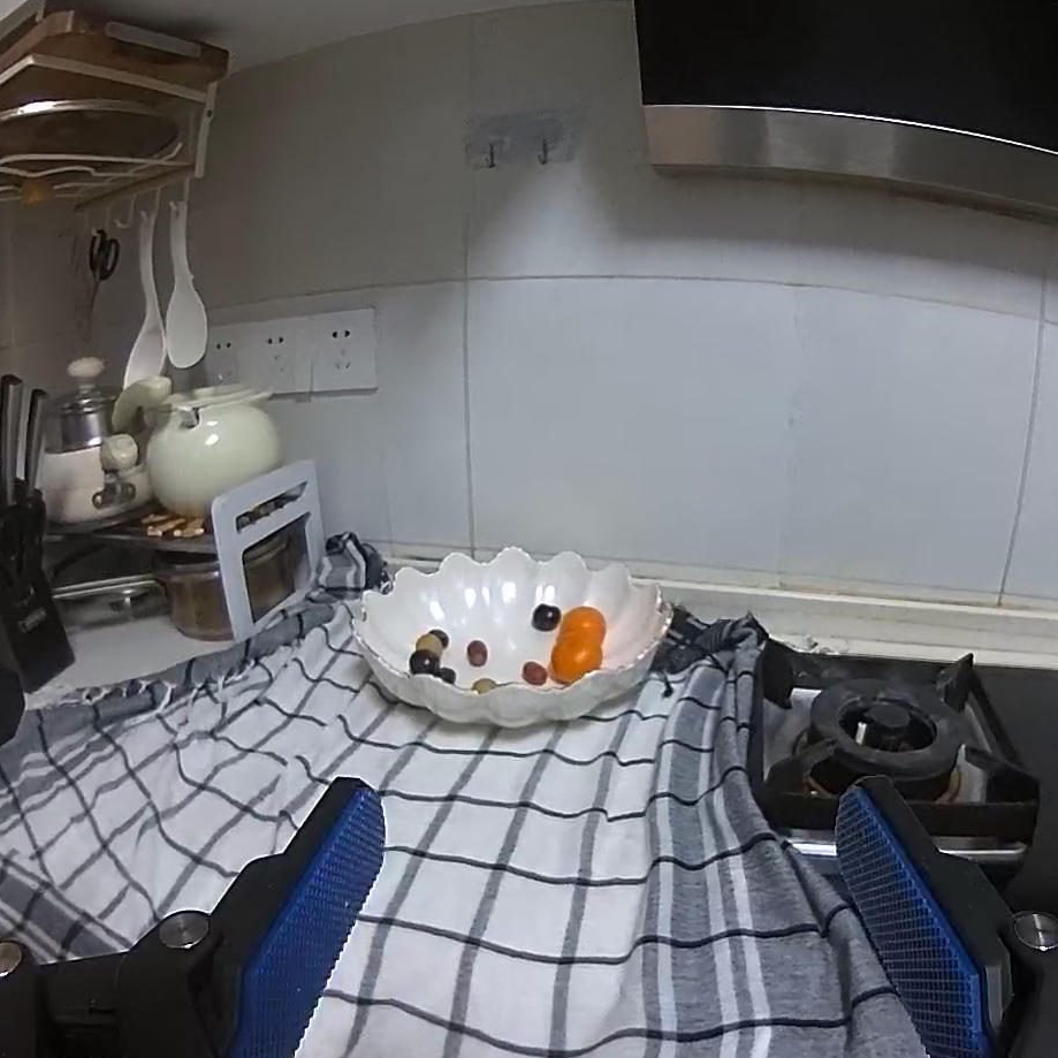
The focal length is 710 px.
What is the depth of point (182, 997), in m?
0.06
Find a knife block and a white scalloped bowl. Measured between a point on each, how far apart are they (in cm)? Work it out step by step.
Knife block: pixel (1, 618), depth ≈ 51.7 cm
White scalloped bowl: pixel (474, 602), depth ≈ 71.5 cm
Gap across the image ≈ 47.5 cm
Depth gap = 71.5 - 51.7 = 19.8 cm
Total distance = sqrt(gap across the image^2 + depth gap^2) = sqrt(47.5^2 + 19.8^2) = 51.5 cm
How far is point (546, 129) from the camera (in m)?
0.59
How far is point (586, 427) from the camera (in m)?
0.71
